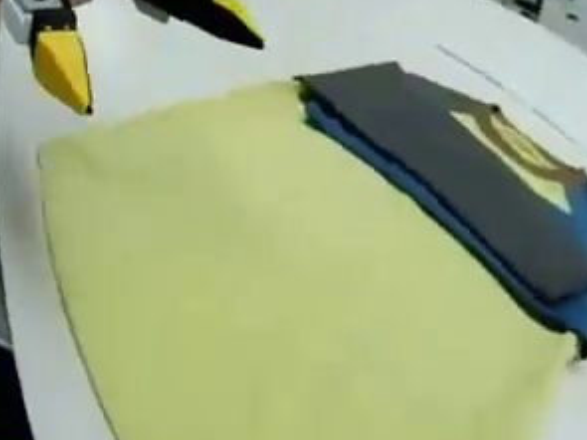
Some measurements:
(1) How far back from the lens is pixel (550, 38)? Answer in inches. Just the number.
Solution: 32.1
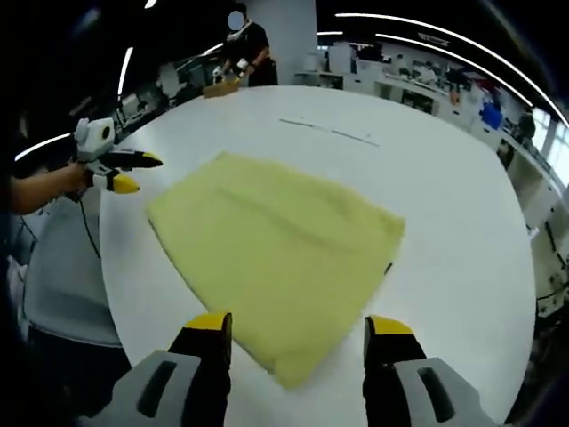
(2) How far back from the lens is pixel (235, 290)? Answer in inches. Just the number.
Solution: 7.1
